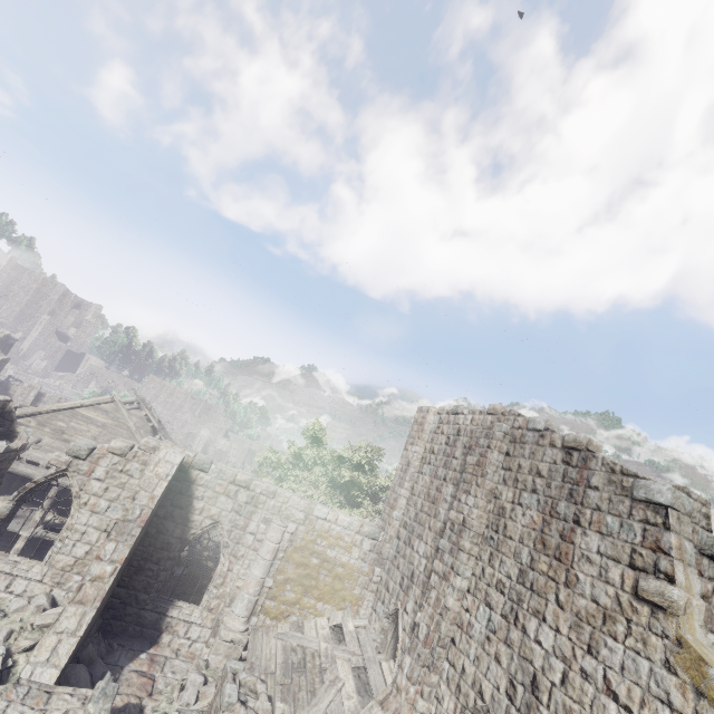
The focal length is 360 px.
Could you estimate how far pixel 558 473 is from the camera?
9938 millimetres

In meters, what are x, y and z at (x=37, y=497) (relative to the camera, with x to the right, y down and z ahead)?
(-16.07, 7.04, 17.95)

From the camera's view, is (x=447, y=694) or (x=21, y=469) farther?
(x=21, y=469)

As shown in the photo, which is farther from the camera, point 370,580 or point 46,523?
point 46,523

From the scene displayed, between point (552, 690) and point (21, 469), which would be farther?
point (21, 469)

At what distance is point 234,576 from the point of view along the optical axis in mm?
13406

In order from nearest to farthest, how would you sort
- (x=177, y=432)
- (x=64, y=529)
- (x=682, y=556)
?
(x=682, y=556)
(x=64, y=529)
(x=177, y=432)

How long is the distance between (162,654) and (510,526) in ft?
39.9

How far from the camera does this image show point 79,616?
9.02 meters

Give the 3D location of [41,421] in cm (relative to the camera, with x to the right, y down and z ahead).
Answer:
(-1654, 337, 1873)

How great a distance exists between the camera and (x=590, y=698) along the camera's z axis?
7.05 meters

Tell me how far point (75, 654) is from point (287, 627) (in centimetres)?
667

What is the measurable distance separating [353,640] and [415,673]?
3.73m

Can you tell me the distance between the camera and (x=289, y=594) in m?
14.0

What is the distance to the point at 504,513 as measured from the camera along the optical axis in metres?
10.9

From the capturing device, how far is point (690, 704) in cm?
589

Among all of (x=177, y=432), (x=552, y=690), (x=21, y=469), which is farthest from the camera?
(x=177, y=432)

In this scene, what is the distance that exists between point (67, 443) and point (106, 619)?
1103 cm

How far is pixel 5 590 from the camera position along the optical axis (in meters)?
11.2

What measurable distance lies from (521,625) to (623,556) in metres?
3.14

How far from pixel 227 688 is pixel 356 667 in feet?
17.3

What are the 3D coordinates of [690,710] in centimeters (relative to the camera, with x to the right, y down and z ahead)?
(547, 580, 586)

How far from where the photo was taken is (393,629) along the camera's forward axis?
13.4m
